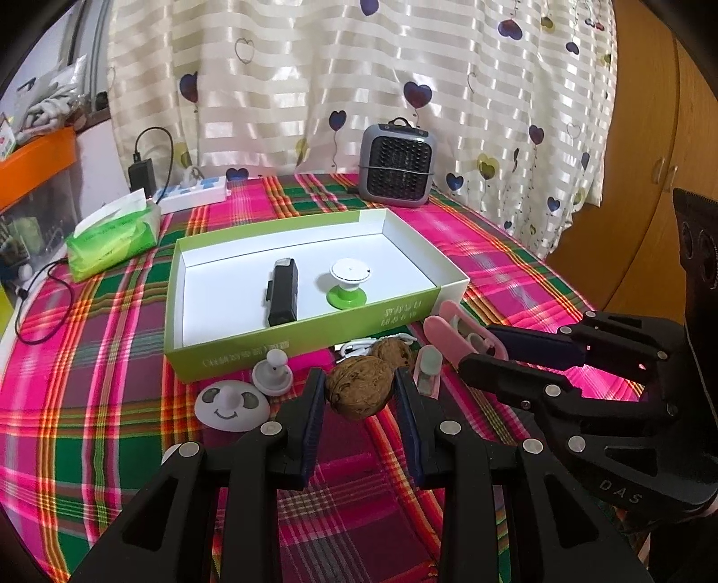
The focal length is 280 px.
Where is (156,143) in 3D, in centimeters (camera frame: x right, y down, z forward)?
(-37.0, -29.6, 33.8)

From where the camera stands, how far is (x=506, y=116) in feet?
1.699

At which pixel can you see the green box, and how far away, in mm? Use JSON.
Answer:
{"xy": [314, 332], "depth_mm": 178}

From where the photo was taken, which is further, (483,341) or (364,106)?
(364,106)

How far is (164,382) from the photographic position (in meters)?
0.154

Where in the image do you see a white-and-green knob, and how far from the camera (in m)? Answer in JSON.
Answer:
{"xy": [348, 283], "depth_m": 0.208}

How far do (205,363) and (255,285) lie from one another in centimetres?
10.2

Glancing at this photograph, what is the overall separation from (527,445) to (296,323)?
0.457 ft

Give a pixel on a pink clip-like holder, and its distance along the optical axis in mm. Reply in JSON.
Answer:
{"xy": [453, 323], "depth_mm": 141}

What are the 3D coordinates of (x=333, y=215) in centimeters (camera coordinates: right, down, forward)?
(-2.8, -9.8, 29.2)

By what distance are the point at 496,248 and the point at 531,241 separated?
0.611 m

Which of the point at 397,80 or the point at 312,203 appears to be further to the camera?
the point at 397,80

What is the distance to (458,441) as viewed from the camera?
0.070 m

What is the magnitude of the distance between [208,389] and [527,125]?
921 millimetres

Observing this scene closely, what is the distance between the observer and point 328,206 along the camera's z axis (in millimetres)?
398

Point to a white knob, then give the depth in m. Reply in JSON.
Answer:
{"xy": [273, 372], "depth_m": 0.157}

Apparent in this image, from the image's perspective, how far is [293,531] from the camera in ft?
0.339

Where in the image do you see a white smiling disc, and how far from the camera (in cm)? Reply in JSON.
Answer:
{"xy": [231, 404], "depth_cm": 13.2}

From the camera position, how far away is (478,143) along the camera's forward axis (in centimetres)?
57.4

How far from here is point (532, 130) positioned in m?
0.604

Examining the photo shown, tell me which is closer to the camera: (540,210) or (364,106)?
(364,106)

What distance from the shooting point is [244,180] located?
47.8cm

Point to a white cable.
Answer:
(359,346)
